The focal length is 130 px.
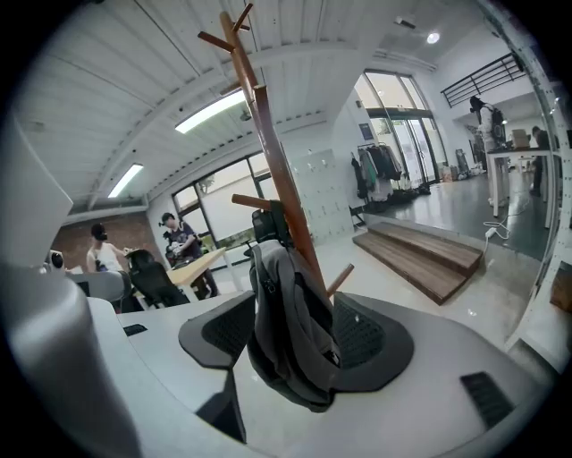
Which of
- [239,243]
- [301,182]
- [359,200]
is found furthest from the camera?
[239,243]

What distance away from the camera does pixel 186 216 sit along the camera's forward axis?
352.7cm

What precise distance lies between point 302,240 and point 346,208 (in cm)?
279.3

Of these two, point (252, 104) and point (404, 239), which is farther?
point (404, 239)

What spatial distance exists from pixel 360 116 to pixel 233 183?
3.84 meters

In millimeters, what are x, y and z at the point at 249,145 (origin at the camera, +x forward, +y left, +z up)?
(2983, 1020, 2048)

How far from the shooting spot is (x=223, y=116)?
1.88 meters

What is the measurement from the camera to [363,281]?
1.38m

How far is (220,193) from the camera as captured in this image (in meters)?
3.42

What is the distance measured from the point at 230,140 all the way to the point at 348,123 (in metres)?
2.96

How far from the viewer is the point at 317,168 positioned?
2589mm

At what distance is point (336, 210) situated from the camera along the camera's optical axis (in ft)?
9.05

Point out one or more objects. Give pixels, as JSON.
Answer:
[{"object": "grey backpack", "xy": [288, 335]}]

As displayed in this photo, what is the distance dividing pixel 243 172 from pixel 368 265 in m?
3.45

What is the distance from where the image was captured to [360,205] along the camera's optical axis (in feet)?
10.15

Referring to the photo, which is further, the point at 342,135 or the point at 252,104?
the point at 342,135

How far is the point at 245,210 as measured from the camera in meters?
3.50

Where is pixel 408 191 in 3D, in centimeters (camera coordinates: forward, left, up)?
(273.2, -301.0, 91.0)
